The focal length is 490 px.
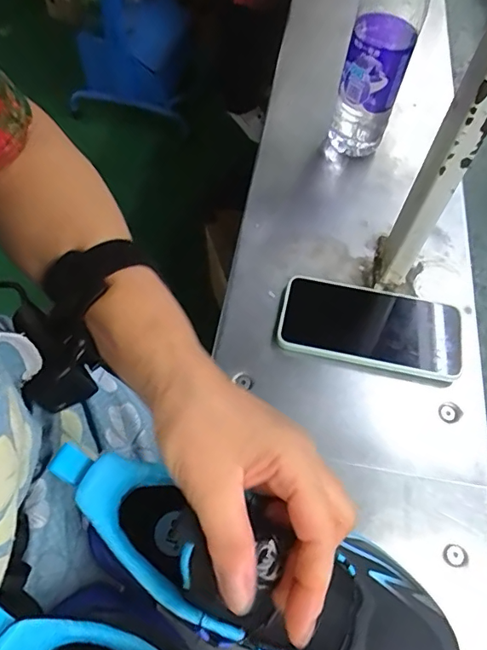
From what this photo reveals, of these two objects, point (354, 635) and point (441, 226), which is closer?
point (354, 635)

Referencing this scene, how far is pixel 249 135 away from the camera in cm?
146.2

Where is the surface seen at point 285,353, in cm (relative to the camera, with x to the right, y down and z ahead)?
(3.8, 2.6, 43.7)

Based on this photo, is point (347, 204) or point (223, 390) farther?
point (347, 204)

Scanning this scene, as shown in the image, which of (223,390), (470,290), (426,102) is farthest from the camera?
(426,102)

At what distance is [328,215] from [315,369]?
181mm

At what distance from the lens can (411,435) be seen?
1.334ft

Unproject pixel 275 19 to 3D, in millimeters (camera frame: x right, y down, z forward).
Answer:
(76, -725, 1135)

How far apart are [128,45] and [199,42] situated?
0.205m

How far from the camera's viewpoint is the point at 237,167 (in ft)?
4.892

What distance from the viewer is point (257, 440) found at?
23.3cm

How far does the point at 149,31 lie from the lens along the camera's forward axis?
4.753 feet

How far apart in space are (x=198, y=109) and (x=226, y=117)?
0.412 feet

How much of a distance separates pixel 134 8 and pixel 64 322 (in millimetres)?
1434

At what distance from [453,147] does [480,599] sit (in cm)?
31.7

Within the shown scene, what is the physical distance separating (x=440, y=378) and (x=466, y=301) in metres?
0.096

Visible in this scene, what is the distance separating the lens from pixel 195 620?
243 mm

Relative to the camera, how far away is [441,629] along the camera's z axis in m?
0.292

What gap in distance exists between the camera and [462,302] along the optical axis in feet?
1.518

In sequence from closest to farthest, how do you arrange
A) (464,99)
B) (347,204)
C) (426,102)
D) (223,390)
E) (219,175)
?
(223,390), (464,99), (347,204), (426,102), (219,175)

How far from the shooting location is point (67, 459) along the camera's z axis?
270mm

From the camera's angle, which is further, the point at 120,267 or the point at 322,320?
the point at 322,320

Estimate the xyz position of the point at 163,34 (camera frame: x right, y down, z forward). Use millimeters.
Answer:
(-248, -895, 1490)
